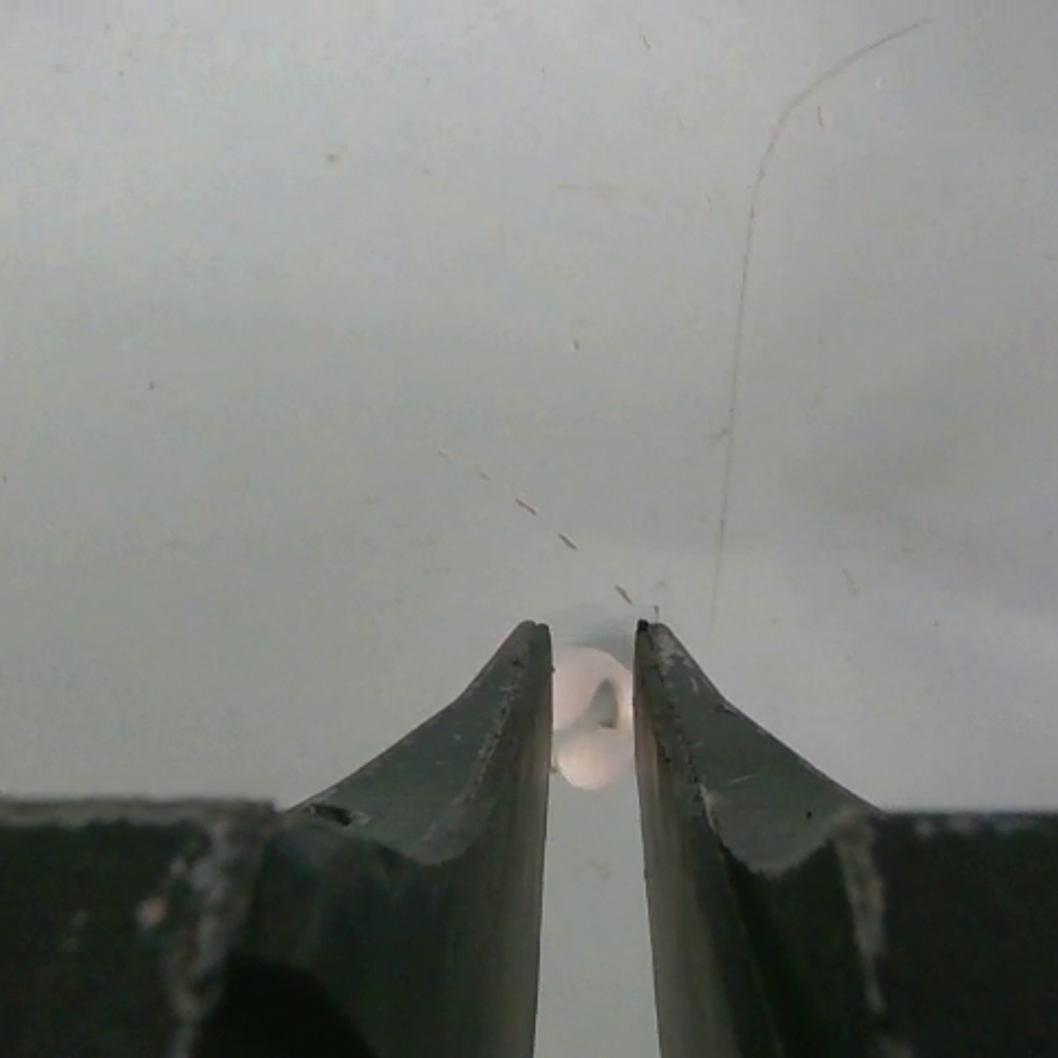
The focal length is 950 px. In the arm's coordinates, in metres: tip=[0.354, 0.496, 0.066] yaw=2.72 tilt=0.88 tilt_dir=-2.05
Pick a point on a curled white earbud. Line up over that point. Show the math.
Curled white earbud: at (591, 754)
Going straight down, the gripper lands at: (580, 614)
Offset right in the picture: about 0.003 m
Offset up in the picture: about -0.029 m
Picture right, in the arm's axes = (cos(yaw), sin(yaw)) = (cos(2.72), sin(2.72)) = (-0.912, 0.409)
Picture up, in the arm's axes = (-sin(yaw), cos(yaw)) = (-0.409, -0.912)
Move = offset right * picture right + offset up * picture up = 0.003 * (-0.912, 0.409) + (-0.029) * (-0.409, -0.912) = (0.009, 0.028) m
Goal = tip + move = (0.354, 0.496) + (0.009, 0.028) = (0.363, 0.524) m
Distance to move = sqrt(0.009^2 + 0.028^2) = 0.029 m
Lined up before moving (within 0.02 m)? 0.029 >= 0.02, so no
